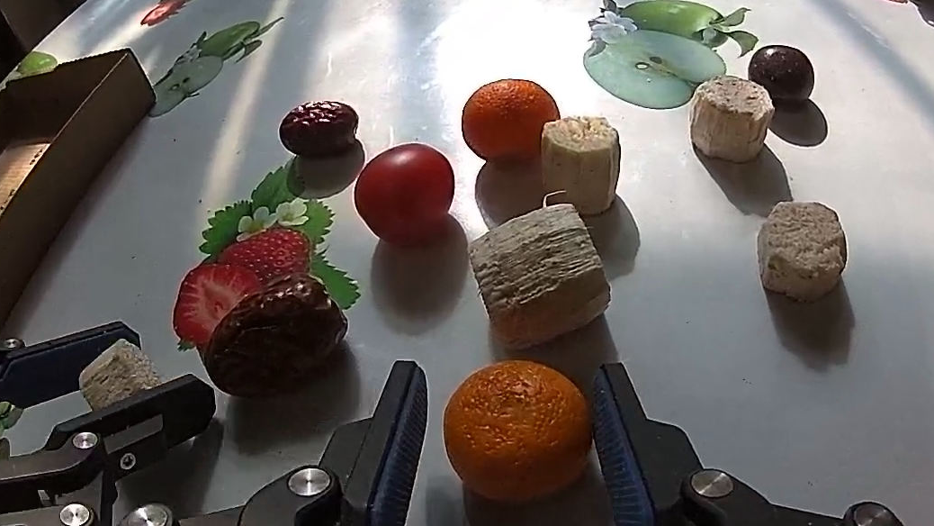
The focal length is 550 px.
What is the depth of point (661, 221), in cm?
16.7
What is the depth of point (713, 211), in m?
0.17
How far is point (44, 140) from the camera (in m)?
0.28
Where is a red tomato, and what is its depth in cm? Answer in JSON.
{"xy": [404, 185], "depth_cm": 16.0}
